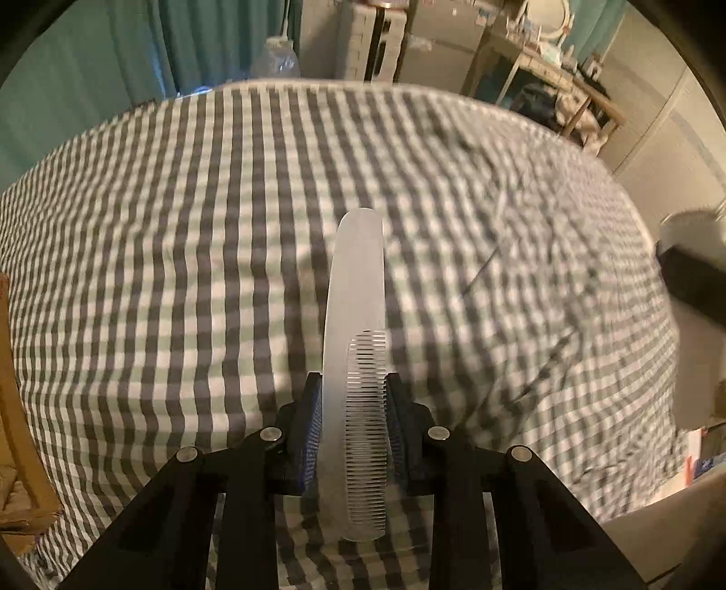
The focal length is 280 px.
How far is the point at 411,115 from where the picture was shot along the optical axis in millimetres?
214

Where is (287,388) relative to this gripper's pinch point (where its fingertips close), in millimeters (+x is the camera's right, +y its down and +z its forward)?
(-33, 5, 6)

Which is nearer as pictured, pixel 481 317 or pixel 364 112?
pixel 481 317

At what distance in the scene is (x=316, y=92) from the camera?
0.700 ft

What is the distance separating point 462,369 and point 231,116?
28.4 centimetres

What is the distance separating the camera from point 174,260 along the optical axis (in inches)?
6.07

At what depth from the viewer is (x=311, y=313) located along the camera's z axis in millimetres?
152

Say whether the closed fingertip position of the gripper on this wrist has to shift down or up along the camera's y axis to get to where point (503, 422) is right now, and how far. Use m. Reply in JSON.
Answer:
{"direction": "down", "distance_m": 0.032}

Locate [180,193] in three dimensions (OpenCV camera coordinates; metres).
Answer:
(-0.131, -0.089, 0.170)

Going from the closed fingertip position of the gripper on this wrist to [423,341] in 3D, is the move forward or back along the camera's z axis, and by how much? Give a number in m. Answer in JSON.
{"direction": "forward", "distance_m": 0.023}

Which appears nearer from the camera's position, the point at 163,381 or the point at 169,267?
the point at 163,381

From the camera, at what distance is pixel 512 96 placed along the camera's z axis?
1045mm

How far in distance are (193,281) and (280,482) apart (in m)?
0.135

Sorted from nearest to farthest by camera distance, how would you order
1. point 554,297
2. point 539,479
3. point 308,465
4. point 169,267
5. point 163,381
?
1. point 539,479
2. point 308,465
3. point 163,381
4. point 169,267
5. point 554,297

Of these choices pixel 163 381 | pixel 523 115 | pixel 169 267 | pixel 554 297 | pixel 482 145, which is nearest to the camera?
pixel 163 381

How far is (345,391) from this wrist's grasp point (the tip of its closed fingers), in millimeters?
19

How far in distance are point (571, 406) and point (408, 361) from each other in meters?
0.149

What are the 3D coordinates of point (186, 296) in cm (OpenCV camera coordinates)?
(-10.2, -0.9, 15.0)

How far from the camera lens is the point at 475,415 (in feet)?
0.467

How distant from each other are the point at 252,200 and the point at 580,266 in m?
0.288

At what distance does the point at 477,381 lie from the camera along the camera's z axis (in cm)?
14.9

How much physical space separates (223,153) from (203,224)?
0.077 meters

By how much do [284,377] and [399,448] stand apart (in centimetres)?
7.7

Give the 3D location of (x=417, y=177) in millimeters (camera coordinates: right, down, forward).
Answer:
(51, -104, 198)

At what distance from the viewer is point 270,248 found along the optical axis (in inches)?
6.41

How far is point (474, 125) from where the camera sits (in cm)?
21.6
